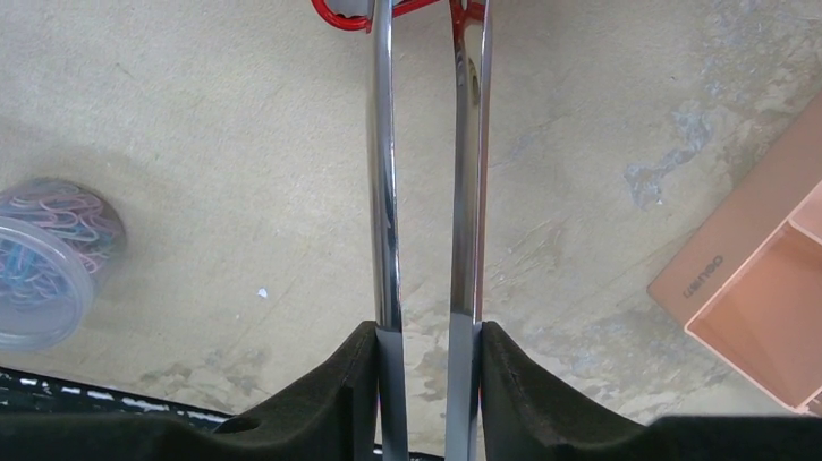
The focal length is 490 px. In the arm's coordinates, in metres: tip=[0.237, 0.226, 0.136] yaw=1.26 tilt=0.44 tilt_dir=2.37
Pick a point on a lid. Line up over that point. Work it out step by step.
Lid: pixel (20, 289)
Spot straight below the gripper: (383, 193)
Gap right in the image ≈ -0.161 m
Gap up in the image ≈ -0.017 m
Image right, in the arm's axes = (cos(yaw), sin(yaw)) = (cos(1.26), sin(1.26)) = (0.306, 0.952)
Image up, in the arm's axes = (-sin(yaw), cos(yaw)) = (-0.952, 0.306)
Move = gap right × image right + gap up × image up = -0.161 × (0.306, 0.952) + (-0.017) × (-0.952, 0.306) = (-0.033, -0.158) m
New position = tip + move = (0.237, 0.226) + (-0.033, -0.158) = (0.204, 0.068) m
Length of the move = √((-0.033)² + (-0.158)²) = 0.161 m
Lined up to begin with (within 0.02 m)? 0.161 ≥ 0.02, so no
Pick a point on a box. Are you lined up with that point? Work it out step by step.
Box: pixel (781, 286)
Spot straight below the gripper: (383, 193)
Gap right in the image ≈ 0.251 m
Gap up in the image ≈ -0.071 m
Image right, in the arm's axes = (cos(yaw), sin(yaw)) = (cos(1.26), sin(1.26)) = (0.306, 0.952)
Image up, in the arm's axes = (-sin(yaw), cos(yaw)) = (-0.952, 0.306)
Move = gap right × image right + gap up × image up = 0.251 × (0.306, 0.952) + (-0.071) × (-0.952, 0.306) = (0.144, 0.217) m
New position = tip + move = (0.237, 0.226) + (0.144, 0.217) = (0.381, 0.443) m
Length of the move = √(0.144² + 0.217²) = 0.260 m
Lined up (within 0.02 m)? 0.260 ≥ 0.02, so no
